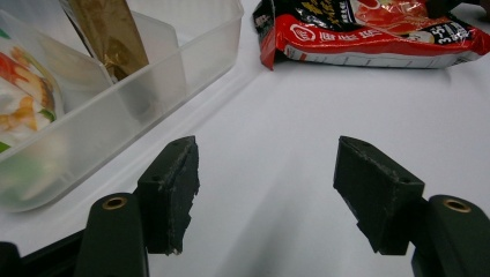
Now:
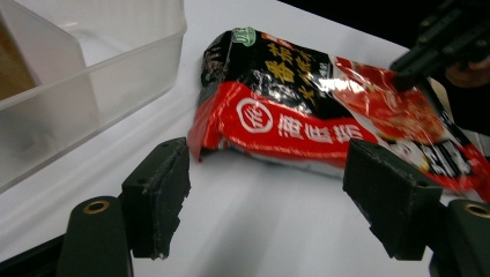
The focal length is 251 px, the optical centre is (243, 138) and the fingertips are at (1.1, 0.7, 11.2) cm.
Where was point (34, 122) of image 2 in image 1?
[148, 91]
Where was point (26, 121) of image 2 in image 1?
[144, 90]
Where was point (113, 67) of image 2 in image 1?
[195, 46]
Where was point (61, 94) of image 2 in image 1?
[164, 68]
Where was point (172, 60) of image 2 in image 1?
[233, 41]
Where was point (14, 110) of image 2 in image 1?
[137, 81]
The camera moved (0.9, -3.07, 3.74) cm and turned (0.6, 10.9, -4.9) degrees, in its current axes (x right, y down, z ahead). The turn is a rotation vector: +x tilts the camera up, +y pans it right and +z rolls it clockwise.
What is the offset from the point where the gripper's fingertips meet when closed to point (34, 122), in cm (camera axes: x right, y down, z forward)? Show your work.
Same point in image 1: (148, 91)
Lens distortion: small
Without the rotation = (148, 91) rotated by (-0.6, -10.9, 4.9) degrees = (94, 78)
Disparity in x = 94 - 34 = 60 px
Pixels from centre = 94 - 243 = -149 px
Depth = (focal length * move right - pixels from centre * move ahead) / disparity = (251 * 0.9 - (-149) * 3.74) / 60 = (225.9 - (-557.26)) / 60 = 783.16 / 60 = 13.1 cm
Right of the camera ≈ -11.1 cm
Down from the camera ≈ -0.8 cm
Offset = (right, down, depth) - fingertips = (-11.1, -0.8, 13.1) - (1.1, 0.7, 11.2) = (-12.2, -1.5, 1.9) cm
Between the fingers? no
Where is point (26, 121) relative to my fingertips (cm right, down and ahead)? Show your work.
Same point in image 1: (144, 90)
Lens distortion: small
Without the rotation = (144, 90) rotated by (-0.6, -10.9, 4.9) degrees = (89, 77)
Disparity in x = 89 - 26 = 63 px
Pixels from centre = 89 - 243 = -154 px
Depth = (focal length * move right - pixels from centre * move ahead) / disparity = (251 * 0.9 - (-154) * 3.74) / 63 = (225.9 - (-575.96)) / 63 = 801.86 / 63 = 12.7 cm
Right of the camera ≈ -11.2 cm
Down from the camera ≈ -0.8 cm
Offset = (right, down, depth) - fingertips = (-11.2, -0.8, 12.7) - (1.1, 0.7, 11.2) = (-12.3, -1.5, 1.5) cm
Between the fingers? no
